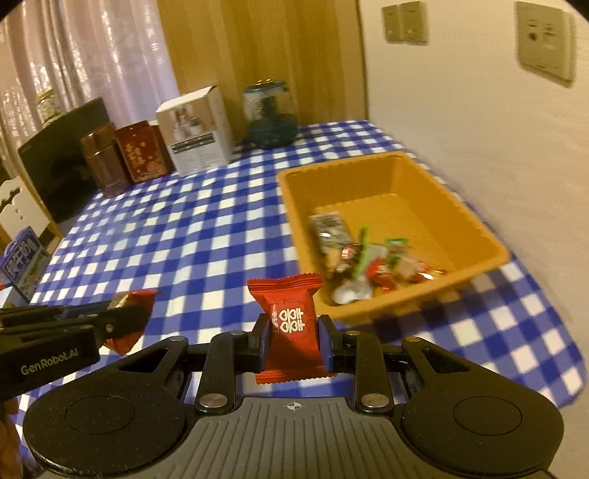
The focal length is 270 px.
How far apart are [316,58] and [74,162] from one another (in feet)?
2.850

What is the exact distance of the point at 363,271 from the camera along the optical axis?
293mm

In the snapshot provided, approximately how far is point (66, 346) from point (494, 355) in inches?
13.23

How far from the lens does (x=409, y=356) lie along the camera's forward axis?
0.253 feet

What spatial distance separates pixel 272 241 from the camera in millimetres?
397

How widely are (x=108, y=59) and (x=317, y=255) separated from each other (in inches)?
68.35

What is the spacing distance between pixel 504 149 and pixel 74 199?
1.254m

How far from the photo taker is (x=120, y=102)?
1.237 metres

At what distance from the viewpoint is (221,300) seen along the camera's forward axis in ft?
1.084

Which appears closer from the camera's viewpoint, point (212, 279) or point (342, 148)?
point (212, 279)

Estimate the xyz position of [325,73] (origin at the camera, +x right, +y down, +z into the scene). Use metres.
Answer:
(0.093, -0.491, 0.631)

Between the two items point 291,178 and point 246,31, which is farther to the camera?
point 246,31

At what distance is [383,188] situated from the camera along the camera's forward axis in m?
0.432

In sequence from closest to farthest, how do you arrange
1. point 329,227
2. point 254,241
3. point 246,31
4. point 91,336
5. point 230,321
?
point 91,336, point 230,321, point 329,227, point 254,241, point 246,31

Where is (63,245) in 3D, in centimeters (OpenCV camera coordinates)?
(-56.0, -1.9, 50.4)

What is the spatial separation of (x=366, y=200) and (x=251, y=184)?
232mm

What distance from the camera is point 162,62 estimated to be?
3.706 ft

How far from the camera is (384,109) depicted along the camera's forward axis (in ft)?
2.020

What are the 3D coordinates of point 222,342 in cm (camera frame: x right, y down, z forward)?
(-2.3, 2.9, 8.6)

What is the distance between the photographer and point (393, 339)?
0.254m

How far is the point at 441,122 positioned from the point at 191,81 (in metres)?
0.605

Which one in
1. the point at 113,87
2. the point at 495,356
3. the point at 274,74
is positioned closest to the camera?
the point at 495,356
